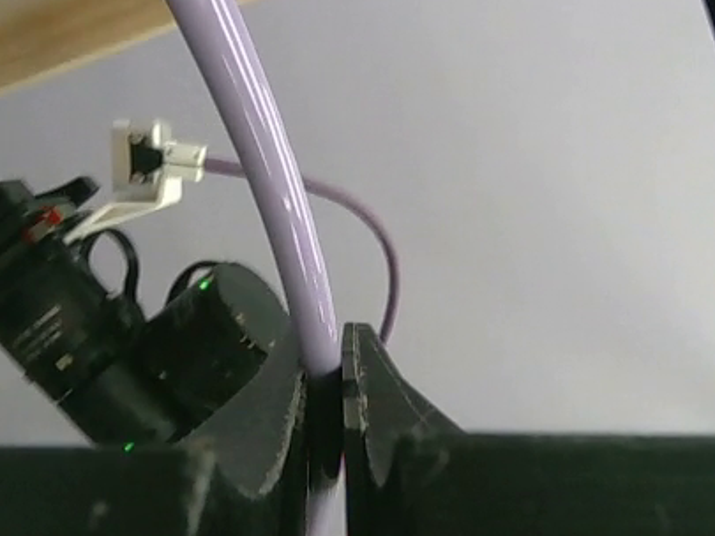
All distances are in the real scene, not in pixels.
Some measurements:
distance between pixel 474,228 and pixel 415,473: 72.1 centimeters
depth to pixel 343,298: 76.7 centimeters
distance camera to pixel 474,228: 74.9 centimeters
